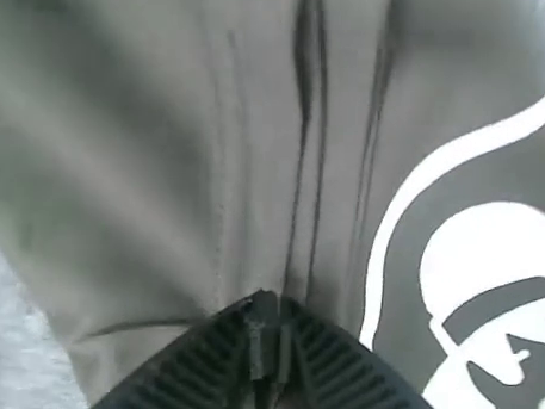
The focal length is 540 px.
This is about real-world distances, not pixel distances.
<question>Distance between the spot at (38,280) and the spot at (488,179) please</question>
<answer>That's roughly 11.2 cm.</answer>
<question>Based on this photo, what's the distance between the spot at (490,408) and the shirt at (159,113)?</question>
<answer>About 11.5 cm, straight-line.</answer>
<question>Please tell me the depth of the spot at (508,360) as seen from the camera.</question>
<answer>Looks like 13.6 cm.</answer>
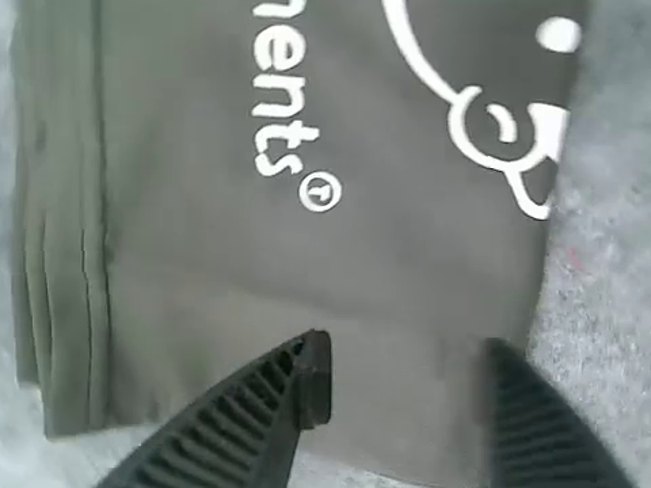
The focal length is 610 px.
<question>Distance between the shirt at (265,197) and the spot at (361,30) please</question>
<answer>That's roughly 6.2 cm.</answer>
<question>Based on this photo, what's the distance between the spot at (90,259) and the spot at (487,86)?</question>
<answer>About 15.0 cm, straight-line.</answer>
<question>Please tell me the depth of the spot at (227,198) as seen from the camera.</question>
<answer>Looks like 21.1 cm.</answer>
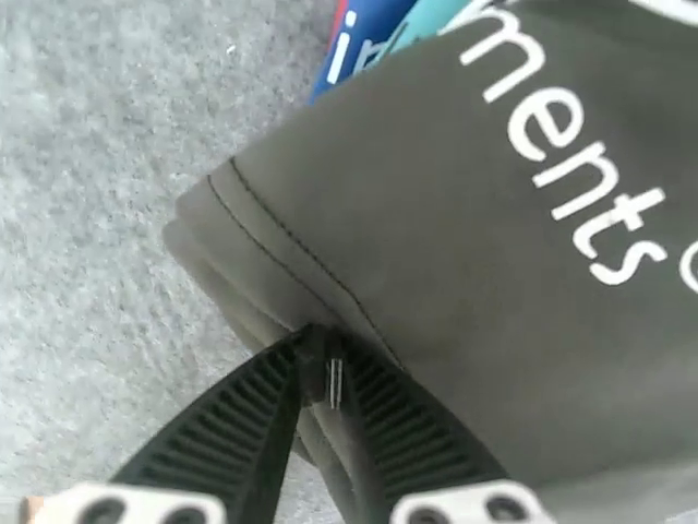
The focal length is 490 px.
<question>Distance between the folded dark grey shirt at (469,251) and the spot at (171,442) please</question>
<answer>That's roughly 7.8 cm.</answer>
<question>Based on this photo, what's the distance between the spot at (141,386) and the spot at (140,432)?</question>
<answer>About 2.7 cm, straight-line.</answer>
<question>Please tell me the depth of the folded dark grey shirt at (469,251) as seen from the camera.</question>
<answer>Looks like 12.3 cm.</answer>
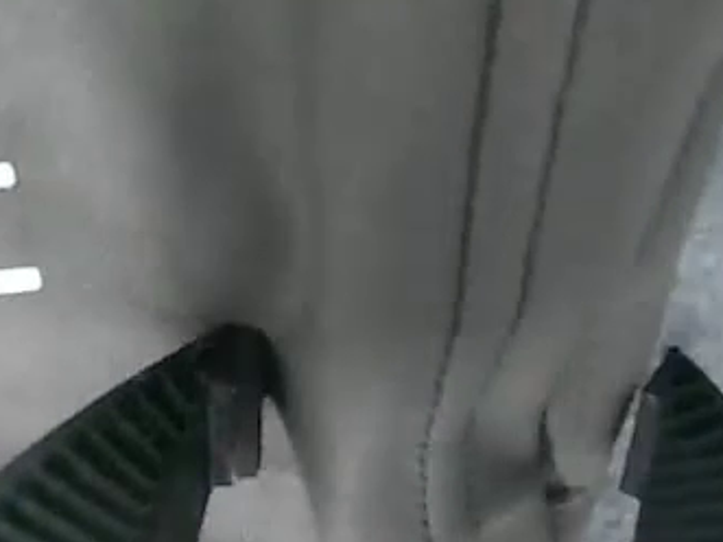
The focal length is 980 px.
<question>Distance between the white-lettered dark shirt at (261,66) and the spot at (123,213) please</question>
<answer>That's roughly 2.3 cm.</answer>
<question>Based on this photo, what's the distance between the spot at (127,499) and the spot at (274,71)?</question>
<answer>About 4.4 cm, straight-line.</answer>
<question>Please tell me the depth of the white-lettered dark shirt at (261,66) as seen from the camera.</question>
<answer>Looks like 9.1 cm.</answer>
